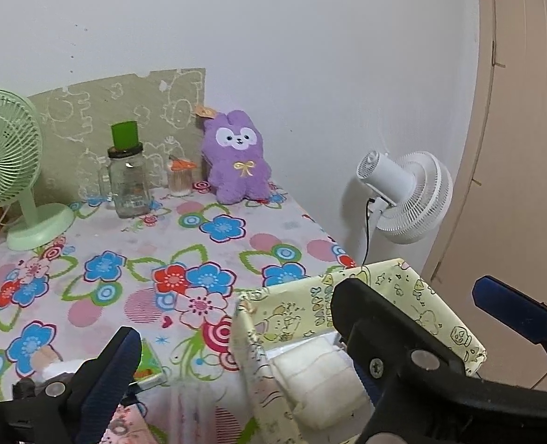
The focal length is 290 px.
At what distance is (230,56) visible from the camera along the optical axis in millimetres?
588

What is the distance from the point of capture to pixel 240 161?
1.932ft

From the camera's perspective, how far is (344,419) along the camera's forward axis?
22.1 cm

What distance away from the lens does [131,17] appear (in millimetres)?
448

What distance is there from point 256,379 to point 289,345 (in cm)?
10.9

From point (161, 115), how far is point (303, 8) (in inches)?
17.75

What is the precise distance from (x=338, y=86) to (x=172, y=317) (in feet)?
2.339

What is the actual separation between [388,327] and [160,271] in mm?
387

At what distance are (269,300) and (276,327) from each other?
39 millimetres

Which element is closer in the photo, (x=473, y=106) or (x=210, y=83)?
(x=210, y=83)

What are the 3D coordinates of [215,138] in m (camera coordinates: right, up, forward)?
(-0.123, 0.183, 0.596)

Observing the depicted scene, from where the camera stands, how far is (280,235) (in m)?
0.511

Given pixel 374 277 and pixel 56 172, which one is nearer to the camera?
pixel 374 277

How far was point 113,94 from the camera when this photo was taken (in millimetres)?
520

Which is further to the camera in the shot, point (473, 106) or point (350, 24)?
point (473, 106)

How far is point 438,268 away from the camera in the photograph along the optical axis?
1.220 meters

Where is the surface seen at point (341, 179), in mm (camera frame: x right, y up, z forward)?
(217, 138, 891)

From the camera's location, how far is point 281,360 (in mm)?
254

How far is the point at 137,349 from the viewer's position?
97 mm

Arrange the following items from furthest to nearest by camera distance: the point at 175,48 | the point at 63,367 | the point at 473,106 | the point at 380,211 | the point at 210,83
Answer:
the point at 473,106
the point at 380,211
the point at 210,83
the point at 175,48
the point at 63,367

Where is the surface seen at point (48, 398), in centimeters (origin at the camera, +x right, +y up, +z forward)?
(-6.3, -4.9, 5.1)

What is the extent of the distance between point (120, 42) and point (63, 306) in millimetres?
539

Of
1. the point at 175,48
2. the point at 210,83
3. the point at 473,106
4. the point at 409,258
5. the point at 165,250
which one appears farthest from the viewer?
the point at 409,258
